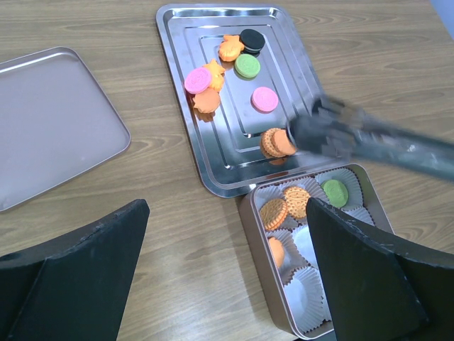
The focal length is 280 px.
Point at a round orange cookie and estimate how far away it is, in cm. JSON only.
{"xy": [296, 197], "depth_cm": 40.5}
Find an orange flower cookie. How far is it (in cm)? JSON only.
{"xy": [230, 49], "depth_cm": 46.3}
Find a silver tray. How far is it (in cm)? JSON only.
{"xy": [232, 165], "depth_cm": 41.2}
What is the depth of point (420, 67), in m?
0.612
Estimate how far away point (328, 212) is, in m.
0.119
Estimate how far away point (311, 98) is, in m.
0.495
